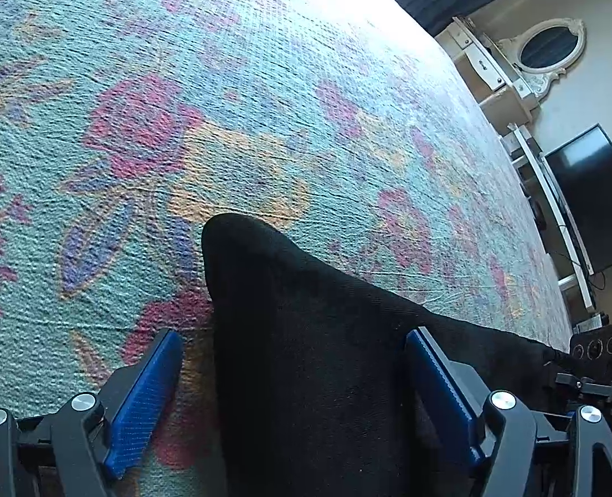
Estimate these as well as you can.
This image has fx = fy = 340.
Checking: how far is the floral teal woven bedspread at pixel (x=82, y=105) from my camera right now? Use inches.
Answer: 4.9 in.
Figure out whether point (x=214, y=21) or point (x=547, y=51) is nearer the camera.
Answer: Point (x=214, y=21).
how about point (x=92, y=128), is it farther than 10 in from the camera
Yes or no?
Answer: No.
